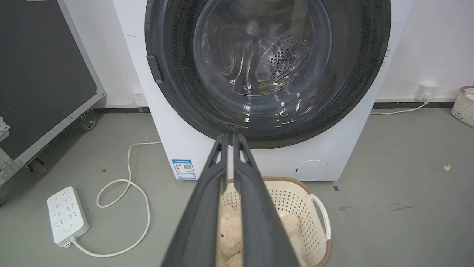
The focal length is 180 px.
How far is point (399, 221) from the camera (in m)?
0.546
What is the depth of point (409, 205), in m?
0.582
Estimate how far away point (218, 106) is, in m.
0.476
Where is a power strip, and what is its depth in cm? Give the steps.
Location: (69, 226)
Endpoints: (51, 223), (83, 211)
Size in the image = sqrt((83 - 51)^2 + (223 - 211)^2) = 34 px
Physical size ≈ 10.9 cm
Distance = focal length * physical size / size in the image = 180 * 10.9 / 34 = 57.7 cm
